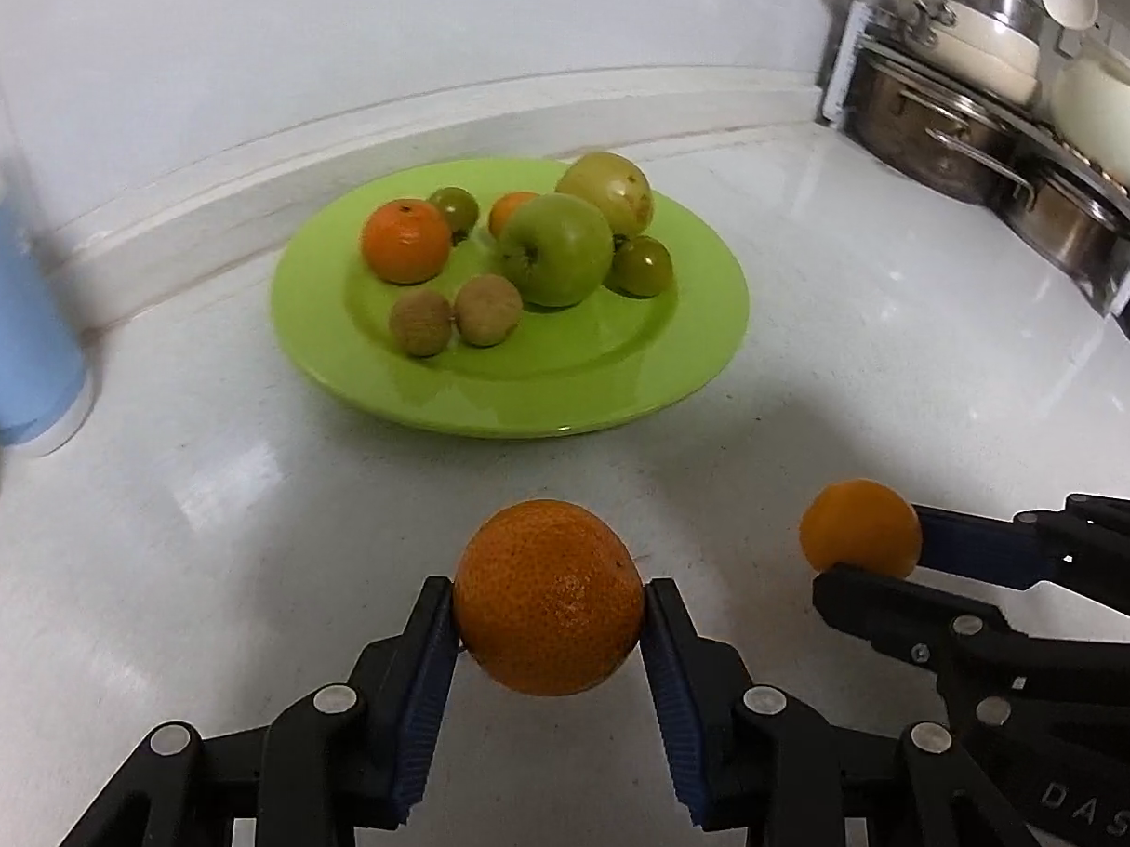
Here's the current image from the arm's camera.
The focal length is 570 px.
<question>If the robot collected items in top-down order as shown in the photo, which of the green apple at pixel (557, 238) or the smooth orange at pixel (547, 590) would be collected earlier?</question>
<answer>the green apple</answer>
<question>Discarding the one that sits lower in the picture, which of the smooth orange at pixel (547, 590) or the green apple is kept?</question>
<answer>the green apple</answer>
